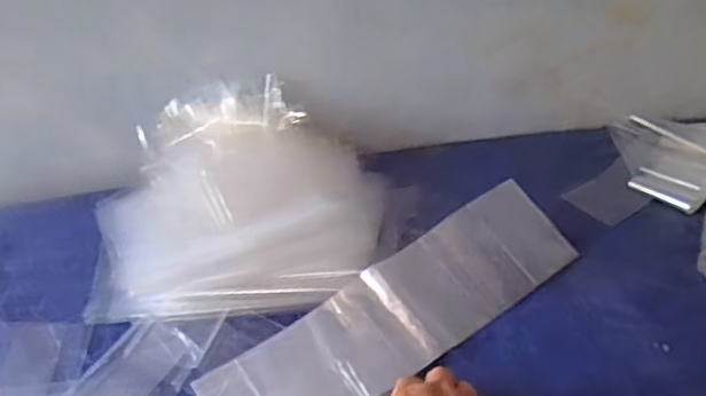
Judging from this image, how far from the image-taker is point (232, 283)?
62.6cm

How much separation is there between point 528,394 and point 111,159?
0.53m

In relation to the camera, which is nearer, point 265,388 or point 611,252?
point 265,388

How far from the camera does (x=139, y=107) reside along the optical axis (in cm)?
74.7

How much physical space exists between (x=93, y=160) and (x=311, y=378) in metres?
0.41

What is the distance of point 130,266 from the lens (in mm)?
650

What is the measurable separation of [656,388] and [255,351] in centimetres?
32.6

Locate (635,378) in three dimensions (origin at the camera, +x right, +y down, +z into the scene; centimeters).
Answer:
(22.5, 14.4, 53.9)

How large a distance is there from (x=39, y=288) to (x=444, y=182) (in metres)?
0.42

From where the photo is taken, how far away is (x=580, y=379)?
1.787 feet

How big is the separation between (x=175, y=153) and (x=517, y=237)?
14.46 inches

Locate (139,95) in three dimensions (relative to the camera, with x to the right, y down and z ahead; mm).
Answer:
(-235, -113, 744)

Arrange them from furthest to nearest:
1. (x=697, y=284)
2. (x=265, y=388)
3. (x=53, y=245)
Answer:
(x=53, y=245)
(x=697, y=284)
(x=265, y=388)

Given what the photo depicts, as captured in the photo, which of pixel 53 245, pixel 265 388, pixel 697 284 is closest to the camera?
pixel 265 388

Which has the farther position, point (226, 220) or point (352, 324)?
point (226, 220)

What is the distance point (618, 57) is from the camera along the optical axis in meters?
0.78

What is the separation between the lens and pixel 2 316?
61.4 cm

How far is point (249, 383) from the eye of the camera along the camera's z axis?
1.806ft

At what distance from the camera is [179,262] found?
2.115ft

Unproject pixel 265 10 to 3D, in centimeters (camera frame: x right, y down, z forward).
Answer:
(-9.4, -20.1, 72.7)

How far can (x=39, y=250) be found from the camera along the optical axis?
69.4 centimetres

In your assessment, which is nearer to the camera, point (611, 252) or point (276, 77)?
point (611, 252)

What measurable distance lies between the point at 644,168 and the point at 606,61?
13.3 cm
